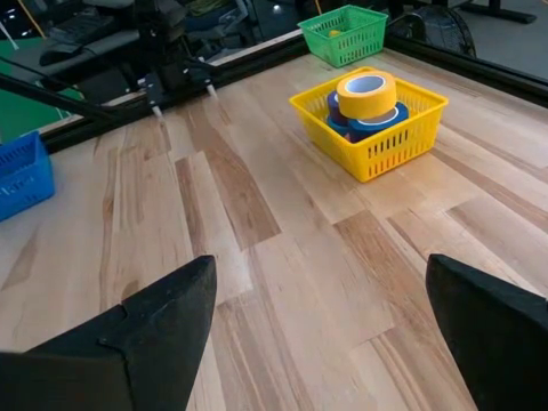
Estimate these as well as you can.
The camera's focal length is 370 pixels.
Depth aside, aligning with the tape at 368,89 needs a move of 7.0 cm right and 3.4 cm up.
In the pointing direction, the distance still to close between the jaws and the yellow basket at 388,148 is 26.0 cm.
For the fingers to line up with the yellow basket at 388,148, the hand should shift 8.4 cm right.
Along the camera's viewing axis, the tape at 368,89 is 38.9 cm out.
